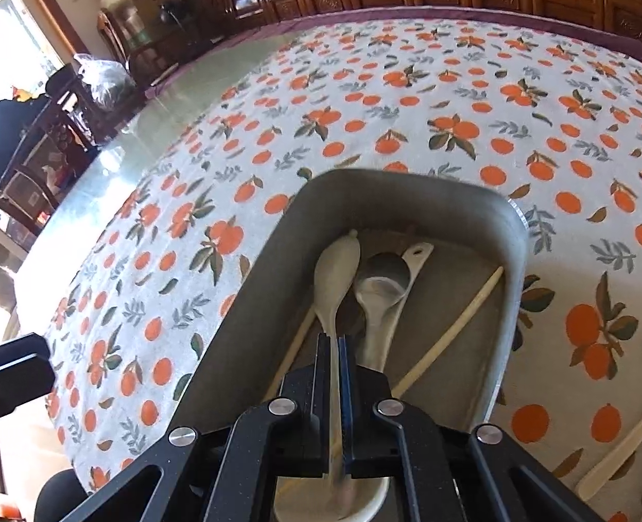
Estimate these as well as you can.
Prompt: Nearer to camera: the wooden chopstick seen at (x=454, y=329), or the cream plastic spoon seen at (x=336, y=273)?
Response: Between the wooden chopstick seen at (x=454, y=329) and the cream plastic spoon seen at (x=336, y=273), the lens is nearest to the wooden chopstick.

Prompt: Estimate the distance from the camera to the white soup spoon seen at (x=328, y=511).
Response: Seen from the camera, the white soup spoon seen at (x=328, y=511) lies at a depth of 10.7 centimeters.

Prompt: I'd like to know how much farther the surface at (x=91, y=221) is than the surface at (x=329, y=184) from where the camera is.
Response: The distance from the camera to the surface at (x=91, y=221) minus the distance to the surface at (x=329, y=184) comes out to 21.7 centimeters.

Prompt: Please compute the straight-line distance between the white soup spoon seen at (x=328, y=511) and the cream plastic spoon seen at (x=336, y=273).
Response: The distance from the white soup spoon seen at (x=328, y=511) to the cream plastic spoon seen at (x=336, y=273) is 12.5 centimeters.

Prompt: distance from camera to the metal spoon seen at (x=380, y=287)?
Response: The scene depth at the metal spoon seen at (x=380, y=287) is 16.1 centimeters.

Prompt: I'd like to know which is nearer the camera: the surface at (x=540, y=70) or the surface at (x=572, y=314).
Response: In the comparison between the surface at (x=540, y=70) and the surface at (x=572, y=314), the closer to the camera is the surface at (x=572, y=314).

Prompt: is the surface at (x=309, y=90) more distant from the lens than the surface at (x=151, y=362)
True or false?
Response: true

